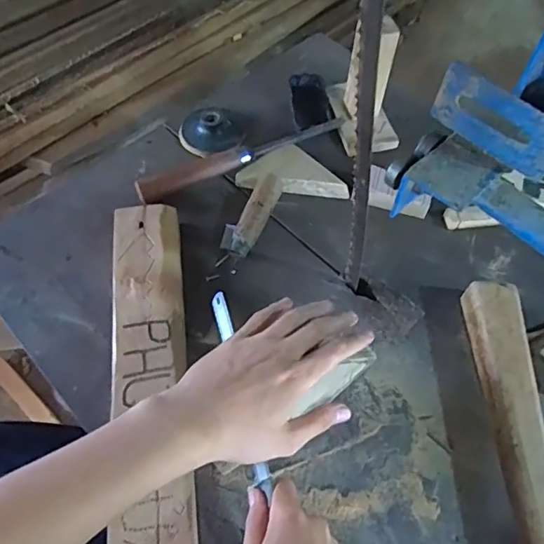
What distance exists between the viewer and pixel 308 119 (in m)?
0.739

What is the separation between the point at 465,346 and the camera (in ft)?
1.878

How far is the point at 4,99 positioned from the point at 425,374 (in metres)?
1.199

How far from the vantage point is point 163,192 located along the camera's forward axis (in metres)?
0.649

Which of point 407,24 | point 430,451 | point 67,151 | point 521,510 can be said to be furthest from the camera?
point 407,24

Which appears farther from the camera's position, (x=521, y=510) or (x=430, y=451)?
(x=430, y=451)

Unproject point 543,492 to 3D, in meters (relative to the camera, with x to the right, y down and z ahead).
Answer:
(0.237, 0.192, 0.453)

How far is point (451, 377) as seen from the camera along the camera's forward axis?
55.7 cm

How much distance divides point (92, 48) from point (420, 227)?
1107mm

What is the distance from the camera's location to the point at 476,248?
2.095 ft

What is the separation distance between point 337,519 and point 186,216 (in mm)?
380

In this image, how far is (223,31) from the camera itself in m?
1.541

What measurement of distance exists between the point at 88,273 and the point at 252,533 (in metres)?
0.356

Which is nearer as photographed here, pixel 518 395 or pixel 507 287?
pixel 518 395

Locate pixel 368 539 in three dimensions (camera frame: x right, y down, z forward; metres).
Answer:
(0.088, 0.243, 0.473)

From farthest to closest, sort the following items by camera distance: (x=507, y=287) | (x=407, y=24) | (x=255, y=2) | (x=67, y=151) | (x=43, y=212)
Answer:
(x=407, y=24)
(x=255, y=2)
(x=67, y=151)
(x=43, y=212)
(x=507, y=287)

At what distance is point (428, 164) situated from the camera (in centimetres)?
38.7

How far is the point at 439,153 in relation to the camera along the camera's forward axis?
393 mm

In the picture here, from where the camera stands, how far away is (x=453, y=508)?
1.608 ft

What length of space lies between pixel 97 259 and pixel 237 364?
322mm

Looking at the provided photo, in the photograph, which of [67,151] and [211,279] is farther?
[67,151]

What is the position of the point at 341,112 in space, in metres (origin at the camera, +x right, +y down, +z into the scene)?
(0.098, -0.225, 0.736)

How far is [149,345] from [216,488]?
154mm
